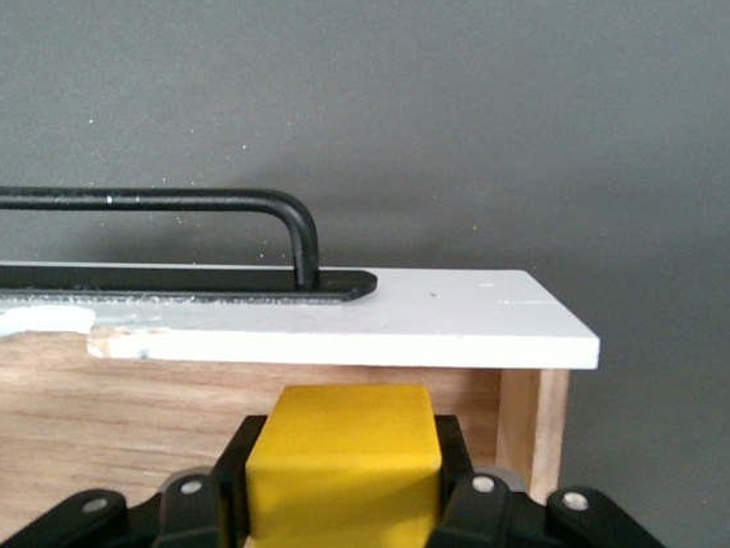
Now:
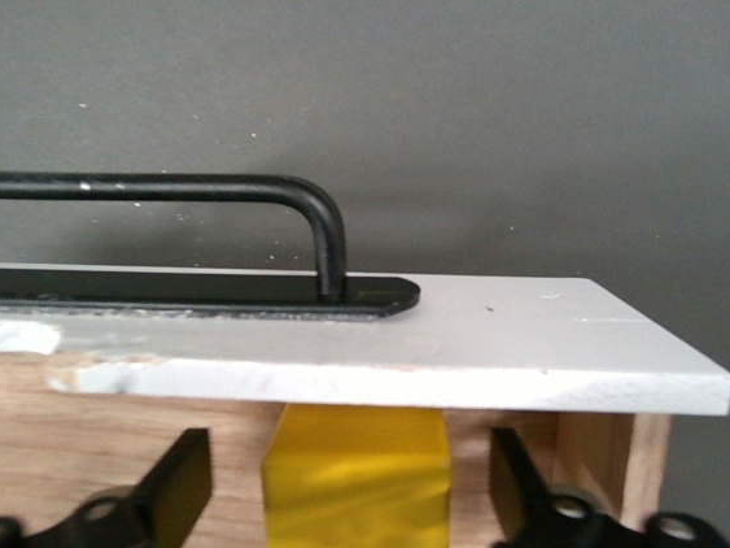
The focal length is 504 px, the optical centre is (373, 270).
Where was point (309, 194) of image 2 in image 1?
[287, 204]
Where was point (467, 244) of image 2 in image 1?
[435, 243]
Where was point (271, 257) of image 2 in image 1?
[261, 256]
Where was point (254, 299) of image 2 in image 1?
[245, 288]
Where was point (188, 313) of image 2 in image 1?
[192, 299]
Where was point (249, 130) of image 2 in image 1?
[240, 143]
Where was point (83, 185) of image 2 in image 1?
[108, 198]
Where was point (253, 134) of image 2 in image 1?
[244, 146]
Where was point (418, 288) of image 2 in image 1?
[375, 279]
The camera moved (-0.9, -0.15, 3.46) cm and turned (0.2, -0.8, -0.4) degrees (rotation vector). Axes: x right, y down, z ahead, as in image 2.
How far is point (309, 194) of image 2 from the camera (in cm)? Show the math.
Same point in image 1: (287, 204)
Lens distortion: small
Without the rotation = (287, 204) rotated by (-0.2, 0.8, 0.4) degrees = (295, 205)
Disparity in x = 295 - 309 = -14 px
Pixels from centre = 295 - 373 = -78 px
Depth = (focal length · move right - pixels from centre · move ahead) / disparity = (504 · (-0.9) - (-78) · 3.46) / (-14) = (-453.6 - (-269.88)) / (-14) = -183.72 / (-14) = 13.1 cm
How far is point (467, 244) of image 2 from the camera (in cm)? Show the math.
Same point in image 1: (435, 243)
Lens distortion: small
Without the rotation = (435, 243) rotated by (-0.2, 0.8, 0.4) degrees = (442, 245)
Disparity in x = 442 - 467 = -25 px
Pixels from centre = 442 - 373 = 69 px
Depth = (focal length · move right - pixels from centre · move ahead) / disparity = (504 · (-0.9) - 69 · 3.46) / (-25) = (-453.6 - 238.74) / (-25) = -692.34 / (-25) = 27.7 cm
